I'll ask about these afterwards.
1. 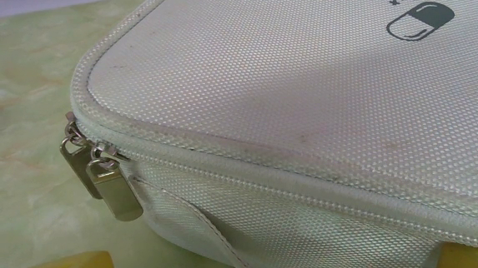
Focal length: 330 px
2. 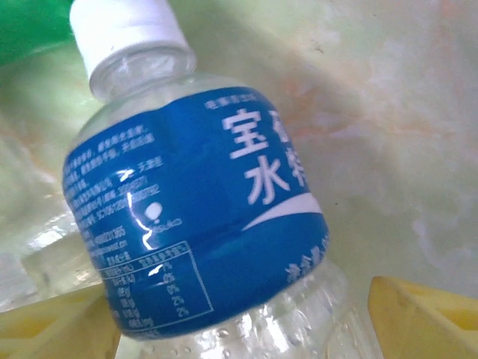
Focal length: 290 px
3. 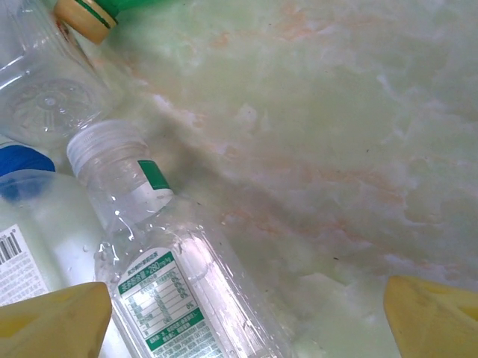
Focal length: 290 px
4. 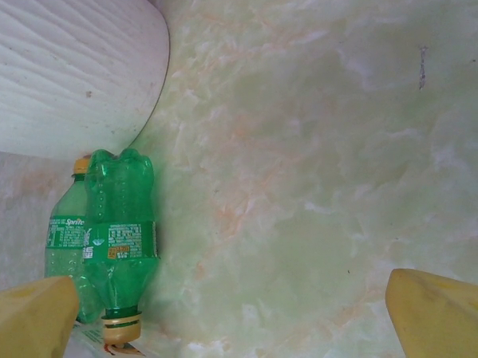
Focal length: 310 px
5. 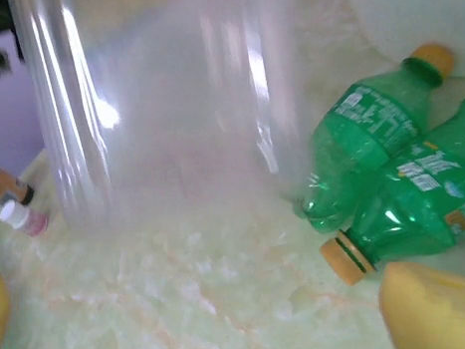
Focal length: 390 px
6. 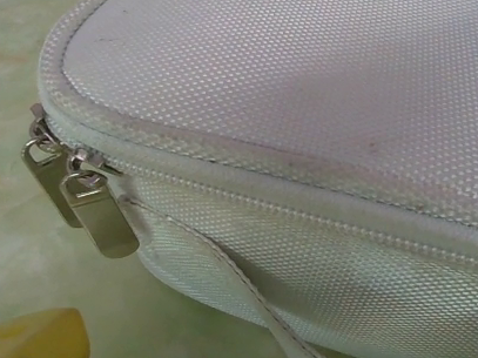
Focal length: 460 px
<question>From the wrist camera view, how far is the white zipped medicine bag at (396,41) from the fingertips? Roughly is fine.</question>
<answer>3 inches.</answer>
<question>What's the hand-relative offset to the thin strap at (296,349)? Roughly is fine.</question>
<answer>Left: 0 inches; down: 1 inch; forward: 1 inch.</answer>
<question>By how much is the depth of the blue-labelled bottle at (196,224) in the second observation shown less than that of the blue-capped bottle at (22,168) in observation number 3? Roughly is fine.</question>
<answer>4 inches.</answer>
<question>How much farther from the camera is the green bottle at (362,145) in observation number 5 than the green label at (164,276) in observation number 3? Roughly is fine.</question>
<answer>6 inches.</answer>
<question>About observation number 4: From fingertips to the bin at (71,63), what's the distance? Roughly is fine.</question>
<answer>10 inches.</answer>
